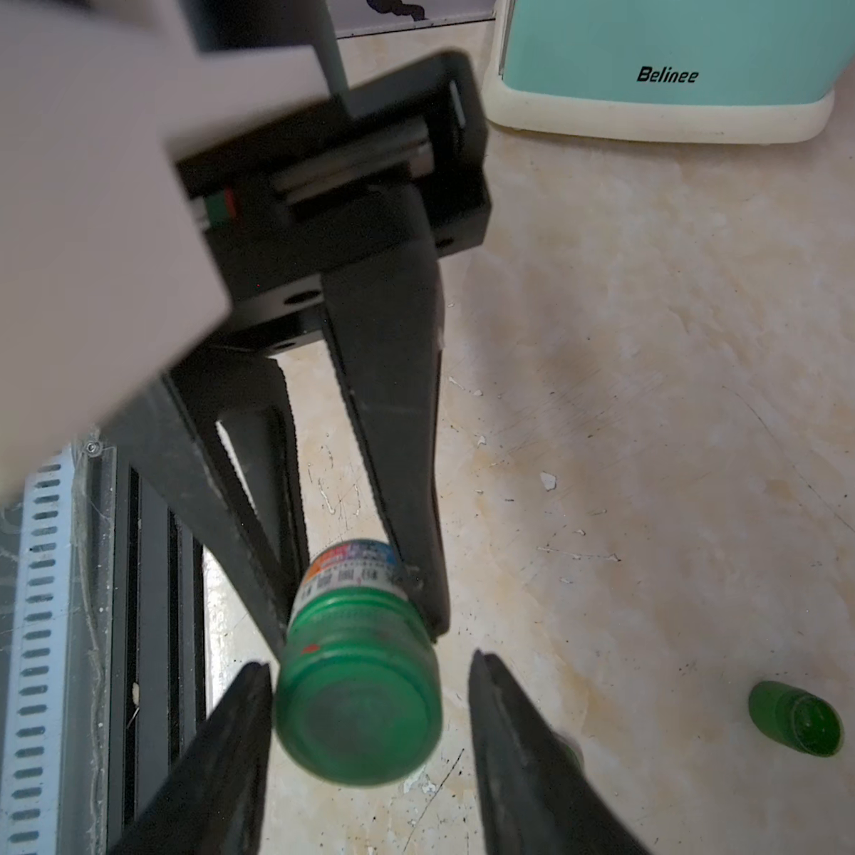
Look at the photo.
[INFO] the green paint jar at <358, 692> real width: 30mm
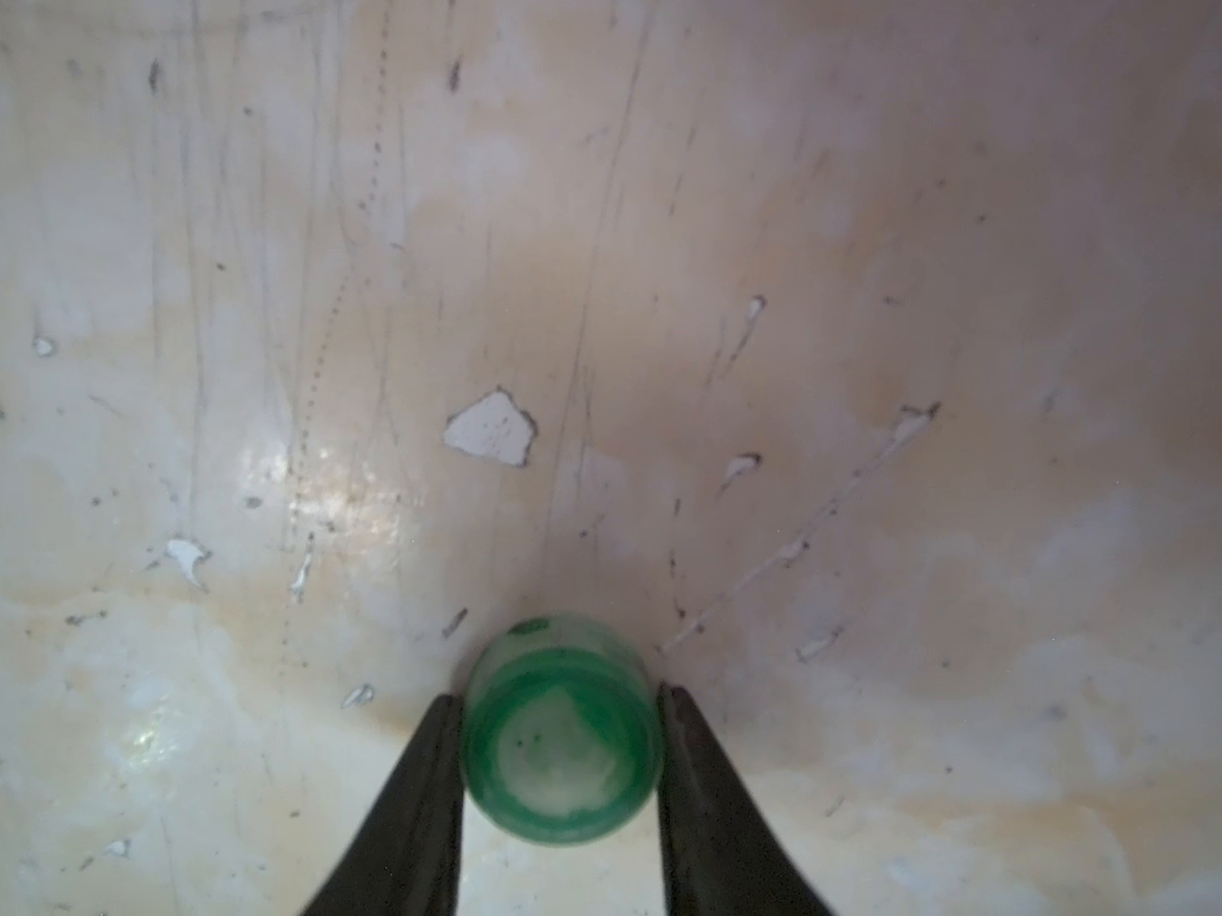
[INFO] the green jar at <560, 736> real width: 31mm
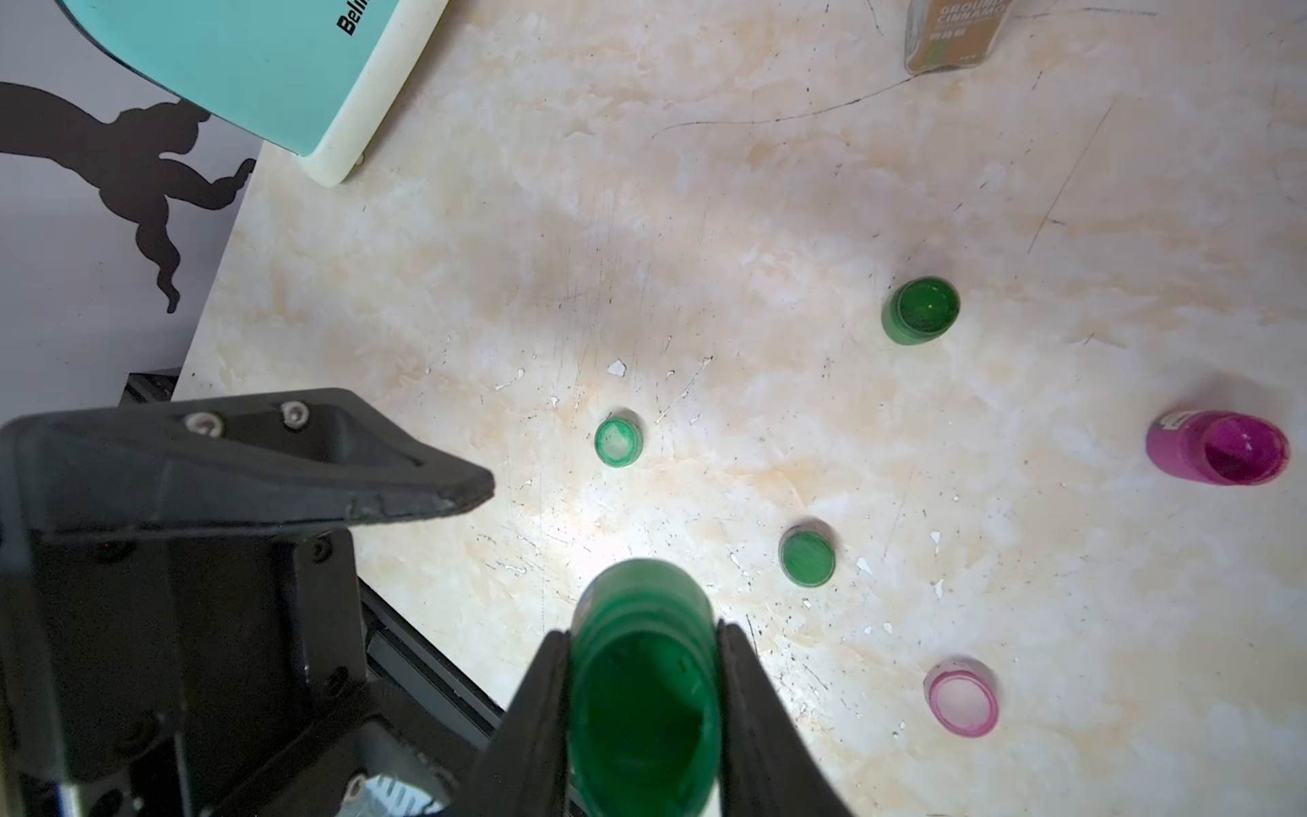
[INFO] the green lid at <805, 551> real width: 32mm
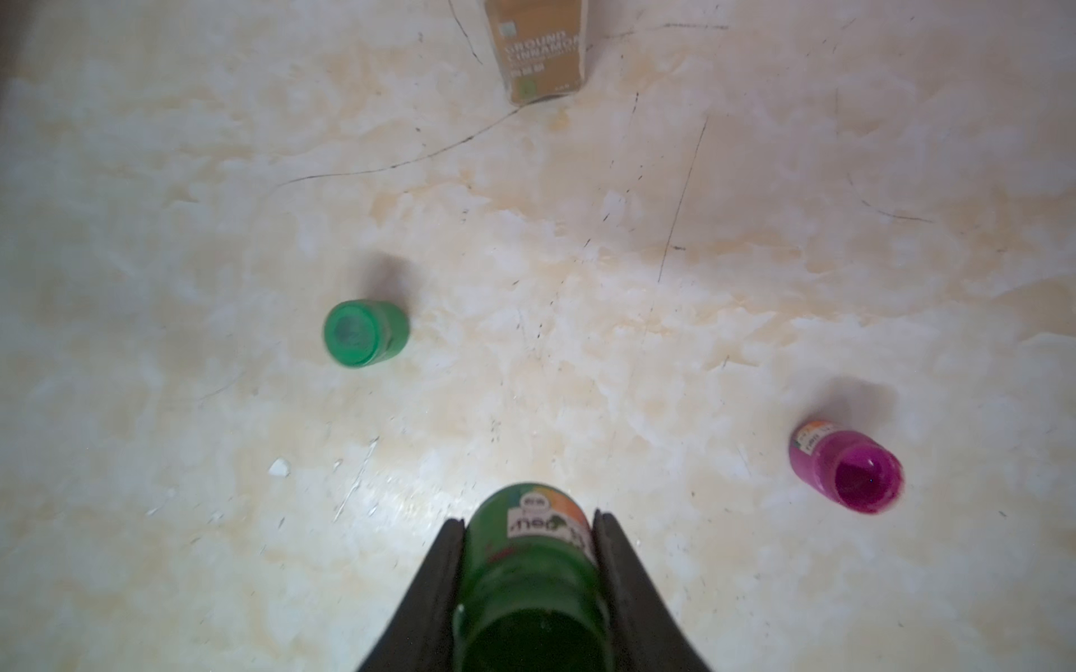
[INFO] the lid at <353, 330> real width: 31mm
